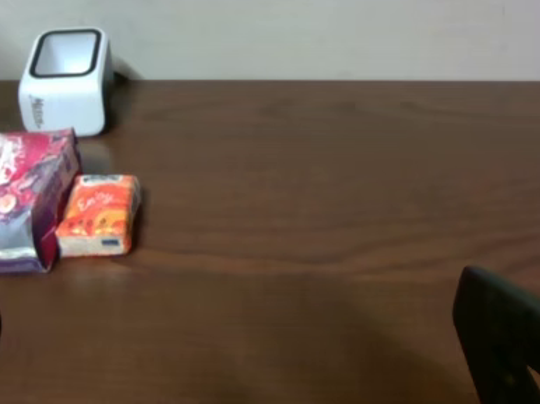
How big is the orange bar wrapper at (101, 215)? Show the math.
True size ≈ 5.1 cm
Endpoints: (65, 215), (133, 215)
Size in pixels = 133 - 65 = 68 px
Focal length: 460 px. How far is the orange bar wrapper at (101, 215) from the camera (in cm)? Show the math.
Depth = focal length * true size / size in pixels = 460 * 5.1 / 68 = 34.5 cm
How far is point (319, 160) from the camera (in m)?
0.441
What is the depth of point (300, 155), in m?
0.447
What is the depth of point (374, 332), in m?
0.275
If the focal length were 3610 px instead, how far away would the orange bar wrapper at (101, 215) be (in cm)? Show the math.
Depth = focal length * true size / size in pixels = 3610 * 5.1 / 68 = 270.8 cm
